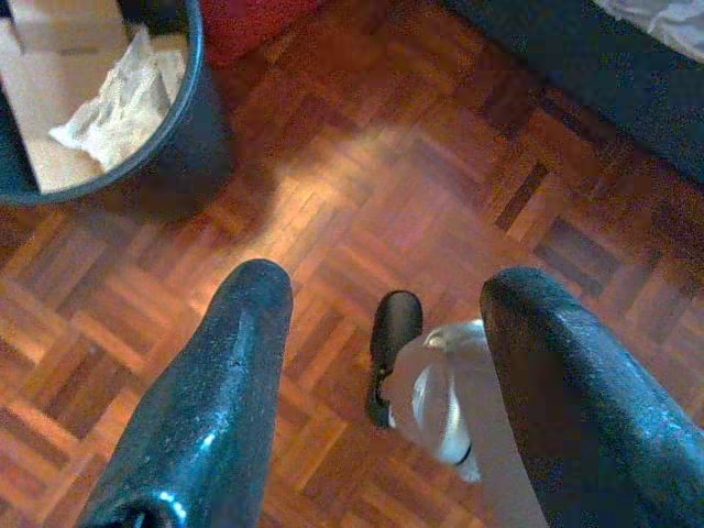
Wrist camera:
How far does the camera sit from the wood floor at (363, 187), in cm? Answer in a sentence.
The camera's distance to the wood floor at (363, 187) comes out to 67.0 centimetres.
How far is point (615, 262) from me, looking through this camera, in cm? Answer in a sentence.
From the viewpoint of this photo, point (615, 262) is 67.2 centimetres away.
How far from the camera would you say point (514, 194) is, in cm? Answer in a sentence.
Along the camera's viewing axis, point (514, 194) is 67.5 centimetres out.
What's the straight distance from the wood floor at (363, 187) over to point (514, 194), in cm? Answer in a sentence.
The vector from the wood floor at (363, 187) to point (514, 194) has a length of 23.1 centimetres.
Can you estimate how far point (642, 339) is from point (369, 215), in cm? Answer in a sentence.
The real-world distance between point (369, 215) and point (642, 339) is approximately 45.8 centimetres.
